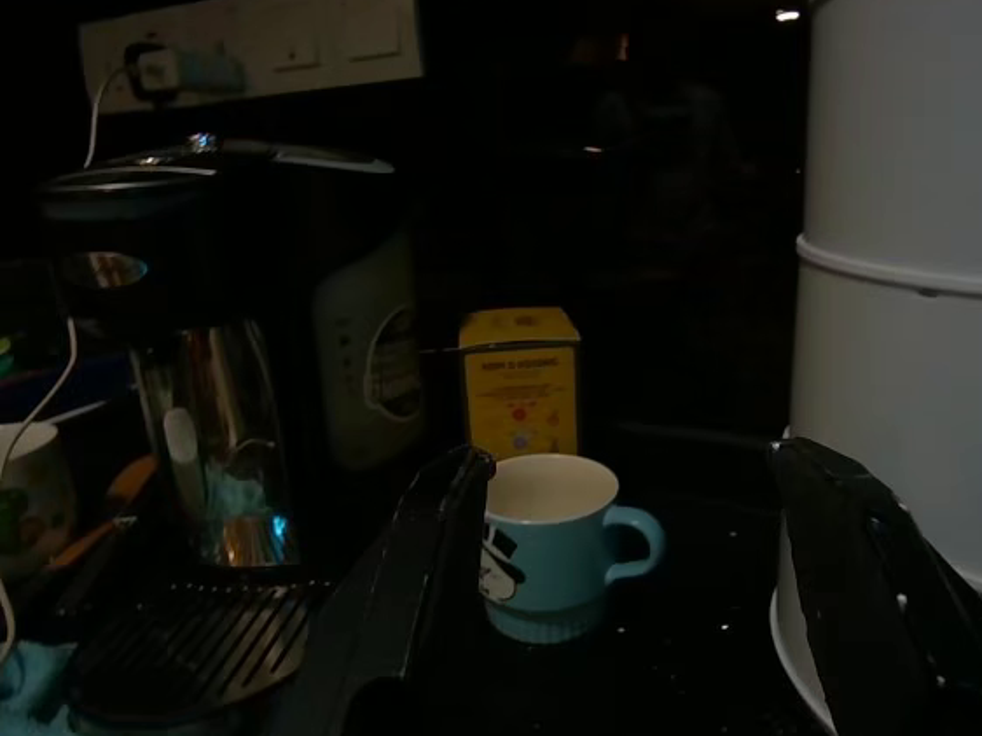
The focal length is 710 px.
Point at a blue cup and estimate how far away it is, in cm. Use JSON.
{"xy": [549, 565], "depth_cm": 36.8}
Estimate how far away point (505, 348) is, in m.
0.44
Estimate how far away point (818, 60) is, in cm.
25.1
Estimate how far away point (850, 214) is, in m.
0.24
